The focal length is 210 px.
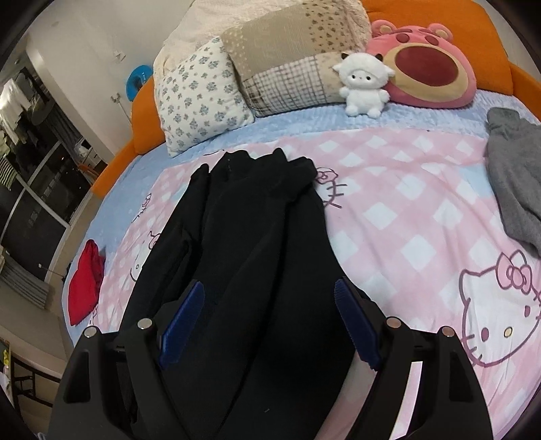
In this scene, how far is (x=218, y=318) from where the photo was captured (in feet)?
0.68

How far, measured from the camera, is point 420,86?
1.015 ft

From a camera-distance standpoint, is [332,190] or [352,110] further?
[352,110]

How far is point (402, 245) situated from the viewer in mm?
196

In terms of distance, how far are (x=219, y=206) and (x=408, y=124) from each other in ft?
1.41

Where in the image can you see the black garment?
(243, 257)

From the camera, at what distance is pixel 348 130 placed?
386 millimetres

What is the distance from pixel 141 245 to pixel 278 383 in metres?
0.49

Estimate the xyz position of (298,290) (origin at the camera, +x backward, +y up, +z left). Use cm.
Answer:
(-20.8, -6.9, -3.0)

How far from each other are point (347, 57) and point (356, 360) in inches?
23.17

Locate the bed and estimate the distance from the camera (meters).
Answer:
(388, 210), 0.228 meters

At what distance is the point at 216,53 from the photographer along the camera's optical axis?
1.676 ft

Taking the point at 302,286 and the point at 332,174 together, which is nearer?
the point at 302,286

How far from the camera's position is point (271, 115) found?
0.60 meters

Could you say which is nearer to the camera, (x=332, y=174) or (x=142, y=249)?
(x=332, y=174)

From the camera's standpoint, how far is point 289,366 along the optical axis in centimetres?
16.4

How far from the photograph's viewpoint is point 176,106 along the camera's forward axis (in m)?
0.60

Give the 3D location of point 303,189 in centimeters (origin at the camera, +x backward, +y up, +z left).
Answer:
(-28.7, 5.0, -4.7)

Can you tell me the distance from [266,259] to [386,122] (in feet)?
1.34
